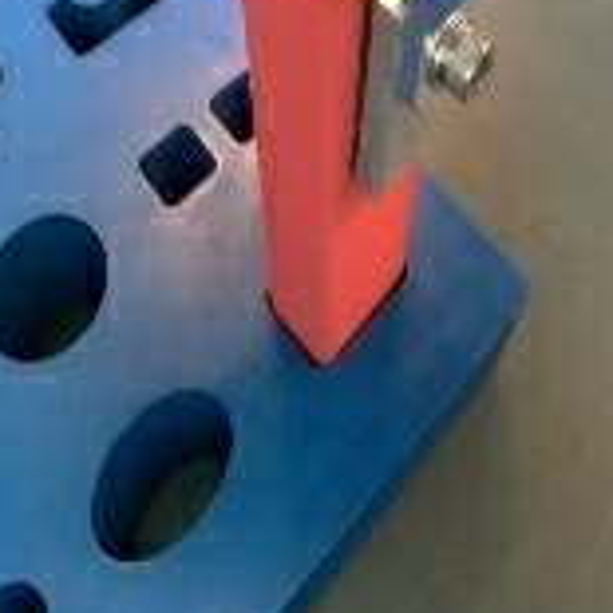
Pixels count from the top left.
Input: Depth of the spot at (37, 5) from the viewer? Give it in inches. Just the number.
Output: 10.0
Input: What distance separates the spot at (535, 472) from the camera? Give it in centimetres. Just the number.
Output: 23.6
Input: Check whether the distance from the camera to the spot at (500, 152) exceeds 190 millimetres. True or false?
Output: True.
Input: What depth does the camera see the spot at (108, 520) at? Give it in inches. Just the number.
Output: 7.7
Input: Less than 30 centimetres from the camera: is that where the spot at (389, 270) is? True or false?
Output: True.
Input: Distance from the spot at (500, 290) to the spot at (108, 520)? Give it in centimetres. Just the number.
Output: 13.7
